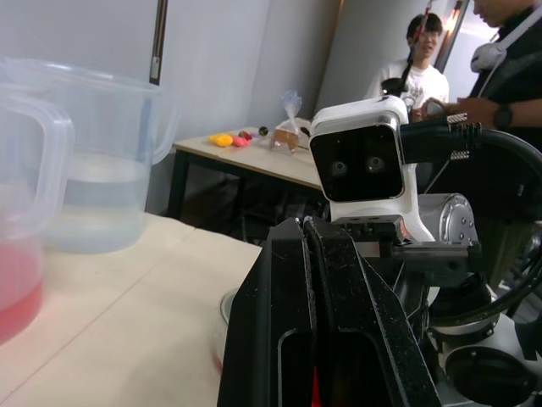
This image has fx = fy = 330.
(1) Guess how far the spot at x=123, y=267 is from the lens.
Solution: 50.1 cm.
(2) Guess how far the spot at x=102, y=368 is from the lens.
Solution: 33.4 cm.
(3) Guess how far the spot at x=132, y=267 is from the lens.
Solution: 50.6 cm.
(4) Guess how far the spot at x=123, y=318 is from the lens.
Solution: 40.4 cm.
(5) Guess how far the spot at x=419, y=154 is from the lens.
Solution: 15.1 cm.
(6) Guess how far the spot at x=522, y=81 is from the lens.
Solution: 90.2 cm.
